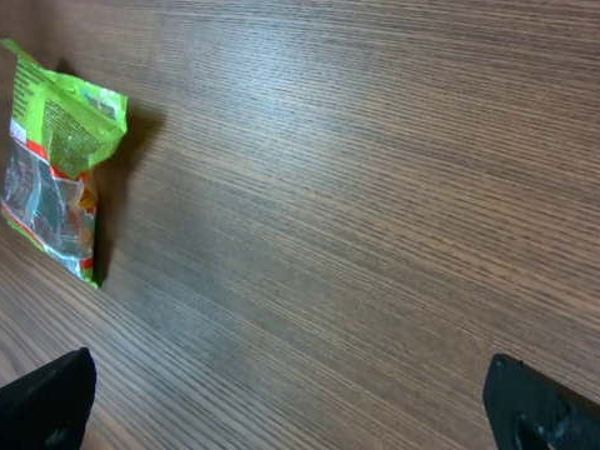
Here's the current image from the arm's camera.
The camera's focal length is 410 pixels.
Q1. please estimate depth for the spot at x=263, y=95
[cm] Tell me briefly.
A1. The range from the camera to the spot at x=263, y=95 is 25.8 cm.

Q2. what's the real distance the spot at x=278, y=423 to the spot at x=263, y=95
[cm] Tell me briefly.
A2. The distance of the spot at x=278, y=423 from the spot at x=263, y=95 is about 21.0 cm.

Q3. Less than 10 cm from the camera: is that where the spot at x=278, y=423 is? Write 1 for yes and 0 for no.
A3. 0

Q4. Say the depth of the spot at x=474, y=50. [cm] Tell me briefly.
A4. From the lens, the spot at x=474, y=50 is about 20.4 cm away.

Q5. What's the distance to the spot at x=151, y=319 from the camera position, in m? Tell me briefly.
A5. The camera is separated from the spot at x=151, y=319 by 0.306 m.

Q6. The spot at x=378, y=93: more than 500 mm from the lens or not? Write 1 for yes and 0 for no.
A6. 0

